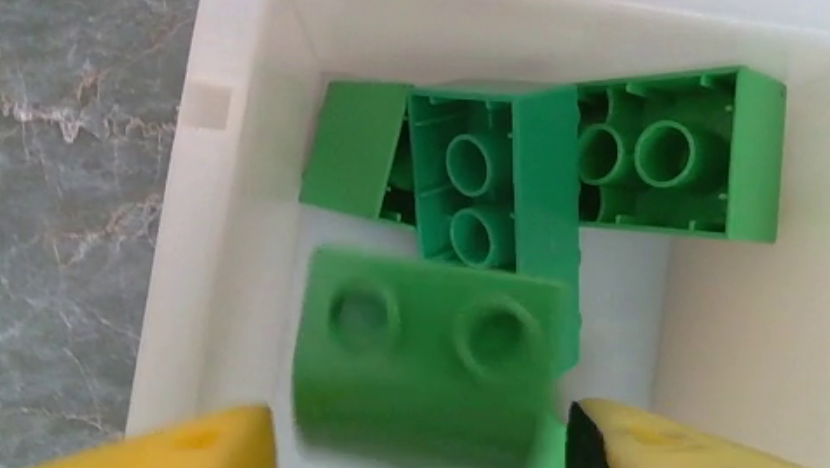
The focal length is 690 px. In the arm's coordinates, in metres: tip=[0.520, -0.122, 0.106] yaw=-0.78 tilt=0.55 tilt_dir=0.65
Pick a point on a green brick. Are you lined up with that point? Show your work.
Green brick: pixel (358, 166)
Going straight down, the gripper lands at: (392, 347)
Gap right in the image ≈ -0.009 m
Gap up in the image ≈ 0.043 m
Image right, in the arm's axes = (cos(yaw), sin(yaw)) = (cos(-0.78), sin(-0.78)) = (0.711, -0.703)
Image up, in the arm's axes = (-sin(yaw), cos(yaw)) = (0.703, 0.711)
Move = gap right * image right + gap up * image up = -0.009 * (0.711, -0.703) + 0.043 * (0.703, 0.711) = (0.024, 0.037) m
New position = tip + move = (0.520, -0.122) + (0.024, 0.037) = (0.544, -0.085) m
Distance to move = sqrt(0.024^2 + 0.037^2) = 0.044 m
Lined up (within 0.02 m)? 0.044 >= 0.02, so no
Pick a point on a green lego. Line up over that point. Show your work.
Green lego: pixel (680, 149)
Going straight down, the gripper lands at: (392, 347)
Gap right in the image ≈ 0.051 m
Gap up in the image ≈ 0.044 m
Image right, in the arm's axes = (cos(yaw), sin(yaw)) = (cos(-0.78), sin(-0.78)) = (0.711, -0.703)
Image up, in the arm's axes = (-sin(yaw), cos(yaw)) = (0.703, 0.711)
Move = gap right * image right + gap up * image up = 0.051 * (0.711, -0.703) + 0.044 * (0.703, 0.711) = (0.067, -0.005) m
New position = tip + move = (0.520, -0.122) + (0.067, -0.005) = (0.587, -0.127) m
Distance to move = sqrt(0.067^2 + (-0.005)^2) = 0.067 m
Lined up to begin with (within 0.02 m)? 0.067 >= 0.02, so no
